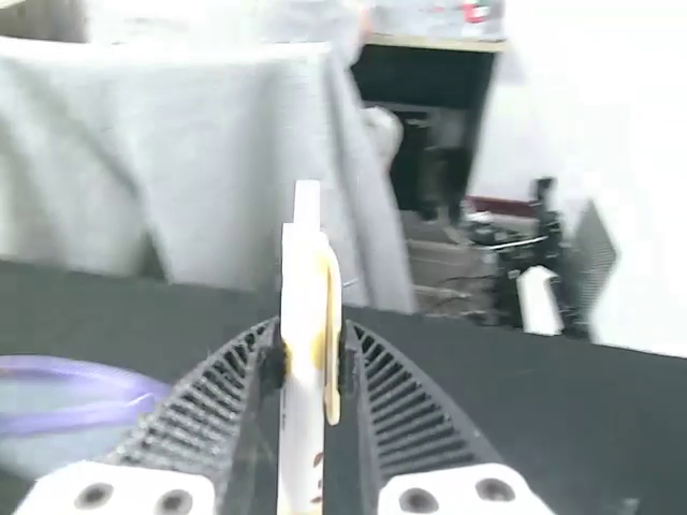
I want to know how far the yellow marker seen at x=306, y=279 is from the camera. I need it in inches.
Roughly 5.0 in
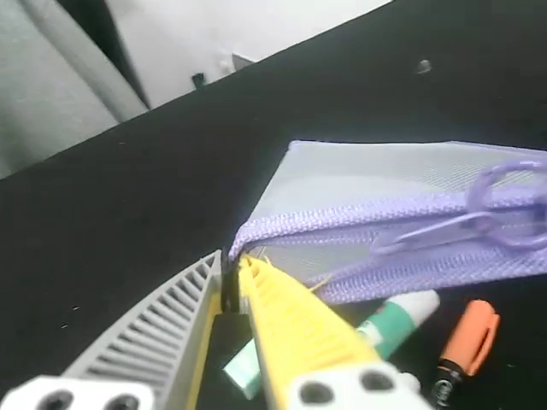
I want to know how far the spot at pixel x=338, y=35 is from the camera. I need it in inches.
Roughly 19.0 in
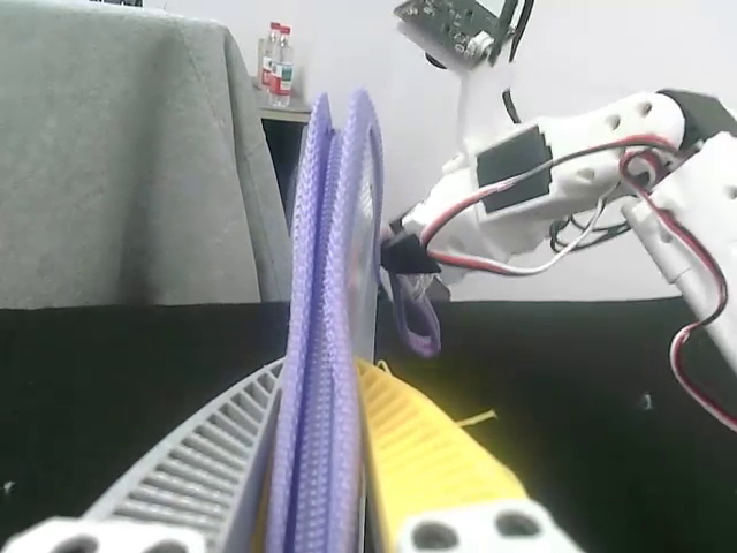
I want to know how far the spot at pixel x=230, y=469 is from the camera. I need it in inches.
Roughly 3.5 in
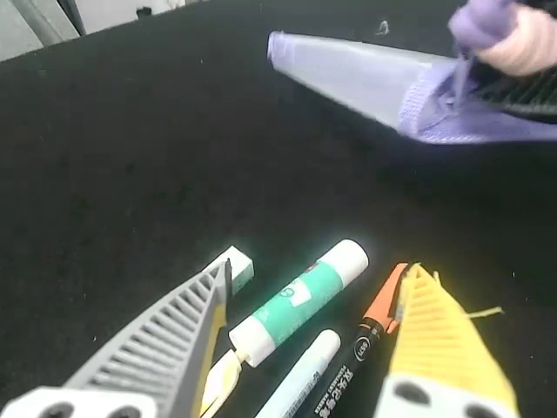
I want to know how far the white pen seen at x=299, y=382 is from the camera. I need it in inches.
Roughly 7.0 in
